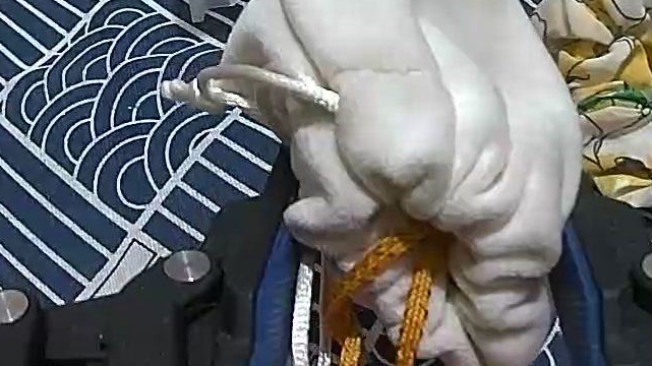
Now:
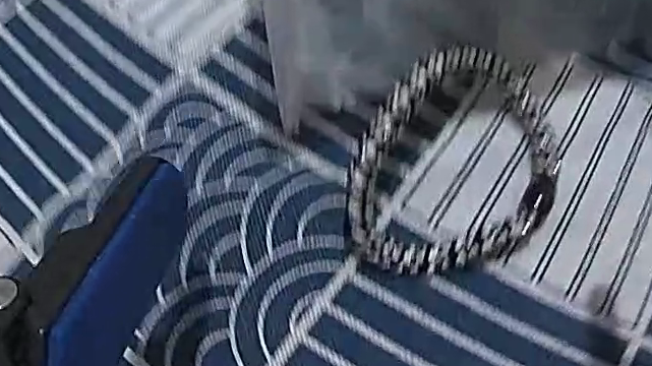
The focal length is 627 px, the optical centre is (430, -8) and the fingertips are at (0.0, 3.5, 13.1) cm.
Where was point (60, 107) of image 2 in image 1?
[24, 14]
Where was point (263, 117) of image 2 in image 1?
[178, 13]
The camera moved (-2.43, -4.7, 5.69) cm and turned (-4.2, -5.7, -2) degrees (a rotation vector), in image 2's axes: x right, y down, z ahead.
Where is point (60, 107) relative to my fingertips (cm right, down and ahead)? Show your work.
Match in image 1: (24, 14)
Lens distortion: too large to triangulate
Estimated depth ≈ 16.2 cm
Right of the camera ≈ -11.1 cm
Down from the camera ≈ 3.5 cm
Offset = (right, down, depth) − fingertips = (-11.1, 3.5, 16.2) − (0.0, 3.5, 13.1) = (-11.1, 0.0, 3.1) cm
Between the fingers? no
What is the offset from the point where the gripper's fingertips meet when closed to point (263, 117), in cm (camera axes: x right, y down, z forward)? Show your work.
Match in image 1: (178, 13)
Lens distortion: large, but it mostly cancels out here
With the camera's turn undone = (178, 13) rotated by (4.2, 5.7, 2) degrees = (248, -40)
Disparity in y = -40 − 117 = -157 px
Pixels from centre = -40 − (-8) = -32 px
Depth = (focal length × move down − pixels from centre × move ahead) / disparity = (627 × (-4.7) − (-32) × 5.69) / (-157) = (-2946.9 − (-182.08)) / (-157) = -2764.82 / (-157) = 17.6 cm
Right of the camera ≈ -4.9 cm
Down from the camera ≈ 3.7 cm
Offset = (right, down, depth) − fingertips = (-4.9, 3.7, 17.6) − (0.0, 3.5, 13.1) = (-4.9, 0.2, 4.5) cm
Between the fingers? no
